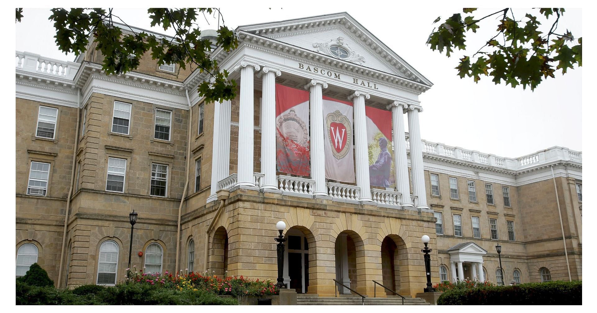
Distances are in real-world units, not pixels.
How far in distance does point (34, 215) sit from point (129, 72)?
841 cm

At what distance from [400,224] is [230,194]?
8711 millimetres

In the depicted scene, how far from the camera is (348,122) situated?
26516 millimetres

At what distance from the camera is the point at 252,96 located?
23.8 meters

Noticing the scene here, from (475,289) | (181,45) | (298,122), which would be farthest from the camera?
(298,122)

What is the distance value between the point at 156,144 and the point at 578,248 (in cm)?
3340

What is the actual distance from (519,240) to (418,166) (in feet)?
70.8

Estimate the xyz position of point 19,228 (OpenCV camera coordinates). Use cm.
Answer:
(-1330, 345, 2533)

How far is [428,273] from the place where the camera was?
2366 centimetres

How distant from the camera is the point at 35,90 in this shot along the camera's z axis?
90.3 feet

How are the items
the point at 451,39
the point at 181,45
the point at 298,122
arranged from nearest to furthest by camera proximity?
the point at 451,39
the point at 181,45
the point at 298,122

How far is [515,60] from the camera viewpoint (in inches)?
385

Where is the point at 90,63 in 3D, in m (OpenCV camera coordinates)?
(-10.47, -4.69, 26.66)

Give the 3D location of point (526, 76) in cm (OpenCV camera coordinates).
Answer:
(413, -145, 962)

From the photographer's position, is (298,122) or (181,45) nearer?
(181,45)

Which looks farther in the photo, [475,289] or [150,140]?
[150,140]

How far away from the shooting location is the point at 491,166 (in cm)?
4444

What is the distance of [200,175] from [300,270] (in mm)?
7078

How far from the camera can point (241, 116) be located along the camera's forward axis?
928 inches

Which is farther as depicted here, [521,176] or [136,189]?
[521,176]

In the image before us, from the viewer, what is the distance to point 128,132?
2786 cm

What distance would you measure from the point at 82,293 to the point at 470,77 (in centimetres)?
1330

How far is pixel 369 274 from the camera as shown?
79.2ft
